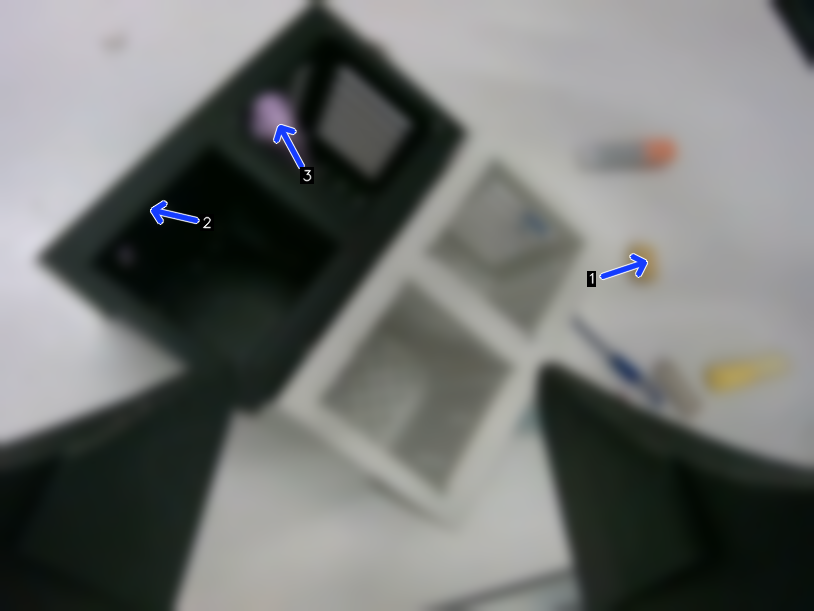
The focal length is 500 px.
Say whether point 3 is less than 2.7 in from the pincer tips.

no

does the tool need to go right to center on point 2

no

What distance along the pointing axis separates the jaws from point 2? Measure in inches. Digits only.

3.6

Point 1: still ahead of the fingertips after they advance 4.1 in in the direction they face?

yes

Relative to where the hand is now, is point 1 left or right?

right

